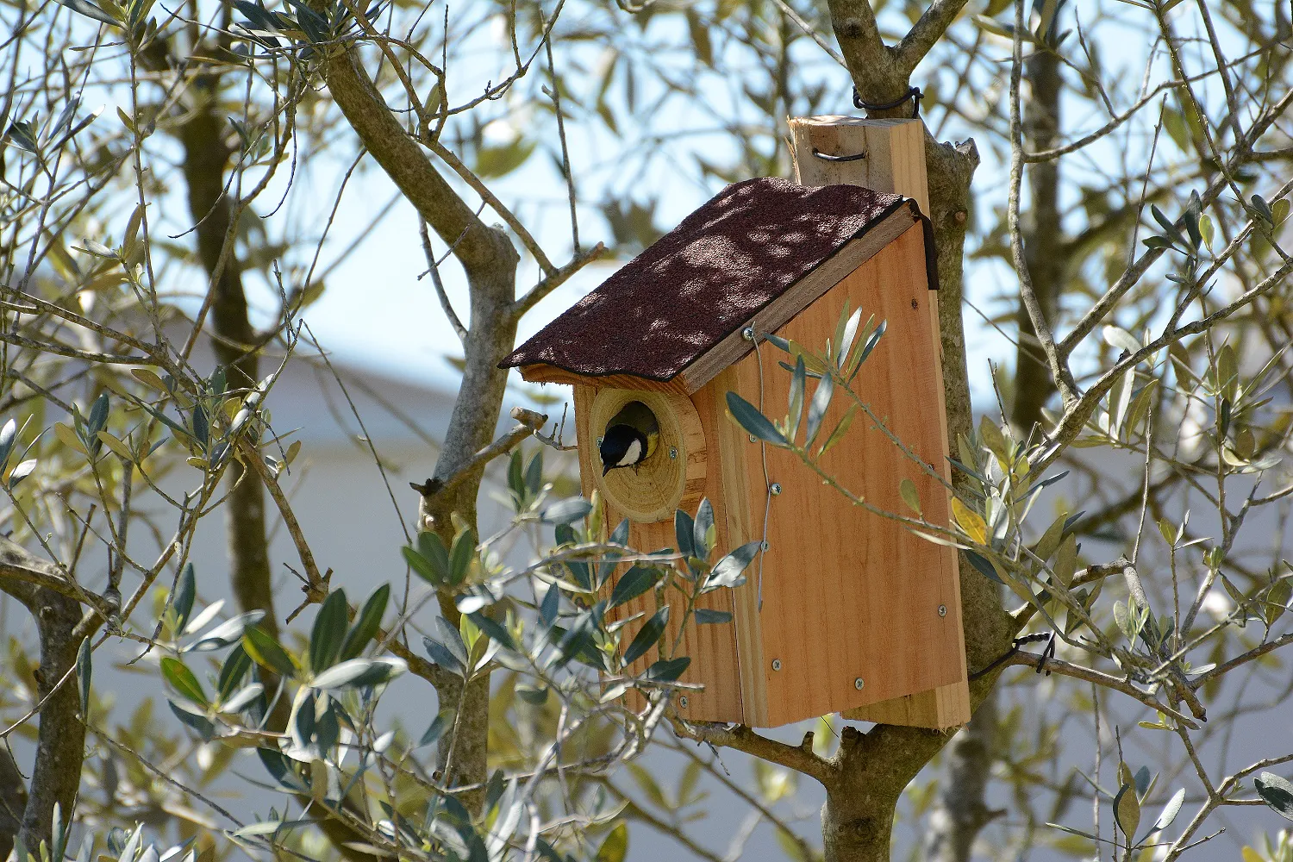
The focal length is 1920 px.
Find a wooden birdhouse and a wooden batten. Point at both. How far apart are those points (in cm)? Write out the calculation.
Wooden birdhouse: at (814, 536), depth: about 95.9 cm
Wooden batten: at (899, 178), depth: about 98.2 cm
Gap across the image: about 18.7 cm
Depth gap = 98.2 - 95.9 = 2.3 cm
Total distance = sqrt(gap across the image^2 + depth gap^2) = sqrt(18.7^2 + 2.3^2) = 18.8 cm
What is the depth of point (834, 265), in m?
0.95
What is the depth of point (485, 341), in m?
1.11
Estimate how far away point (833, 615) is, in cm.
96.8
